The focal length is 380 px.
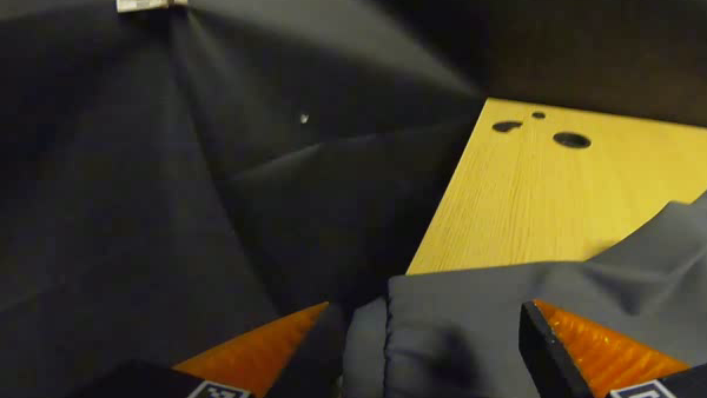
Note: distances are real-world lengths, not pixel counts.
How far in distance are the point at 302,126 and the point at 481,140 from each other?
266 mm

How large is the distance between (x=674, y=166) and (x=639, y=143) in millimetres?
77

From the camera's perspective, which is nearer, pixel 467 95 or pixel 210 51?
pixel 210 51

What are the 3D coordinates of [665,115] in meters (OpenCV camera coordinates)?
(0.511, -0.138, 0.452)

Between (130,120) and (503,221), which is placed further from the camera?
(130,120)

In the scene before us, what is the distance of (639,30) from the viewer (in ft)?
1.188

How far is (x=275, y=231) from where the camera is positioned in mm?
610

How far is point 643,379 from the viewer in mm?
69

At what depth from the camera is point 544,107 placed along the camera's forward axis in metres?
0.542

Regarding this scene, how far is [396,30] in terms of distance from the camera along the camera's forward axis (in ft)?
1.670

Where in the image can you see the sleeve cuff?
(365, 369)

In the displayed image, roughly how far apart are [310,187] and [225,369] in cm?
50.3

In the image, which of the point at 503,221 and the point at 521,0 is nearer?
the point at 503,221

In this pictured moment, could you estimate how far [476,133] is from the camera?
490 millimetres

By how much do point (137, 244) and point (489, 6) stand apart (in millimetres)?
604

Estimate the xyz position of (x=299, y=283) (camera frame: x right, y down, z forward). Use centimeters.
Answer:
(-10.0, 17.2, 66.2)

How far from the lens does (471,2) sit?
441mm

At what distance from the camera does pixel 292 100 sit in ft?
1.763
